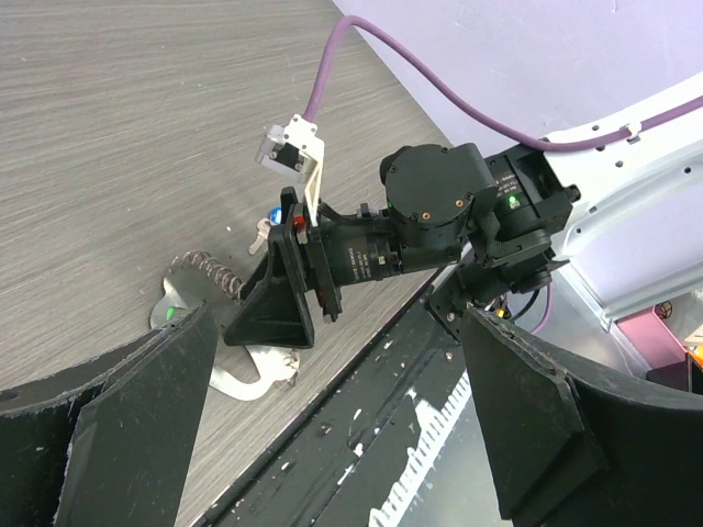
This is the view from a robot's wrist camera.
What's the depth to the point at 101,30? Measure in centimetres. approx. 48.0 cm
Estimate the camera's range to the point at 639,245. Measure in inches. approx. 29.5 in
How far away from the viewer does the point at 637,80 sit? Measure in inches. approx. 25.6 in
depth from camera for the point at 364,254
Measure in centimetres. approx. 33.2 cm
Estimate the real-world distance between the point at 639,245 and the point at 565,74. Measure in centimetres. approx. 32.3 cm
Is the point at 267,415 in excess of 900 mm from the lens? no
